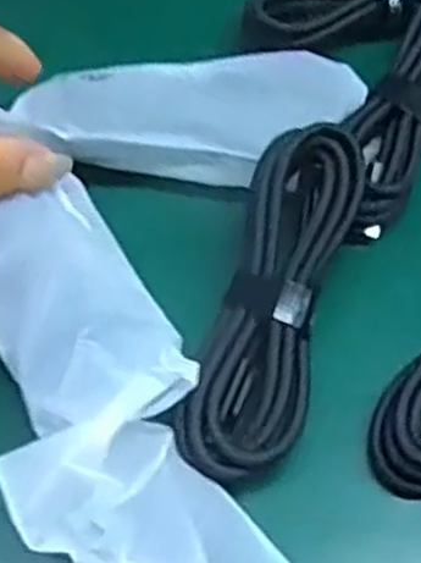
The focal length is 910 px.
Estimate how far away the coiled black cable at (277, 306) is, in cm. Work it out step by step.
Edges: (336, 123), (219, 484)
True size ~ 11.5 cm
Apparent size = sqrt((336 - 219)**2 + (484 - 123)**2) = 379 px
Depth = focal length * true size / apparent size = 910 * 11.5 / 379 = 27.6 cm
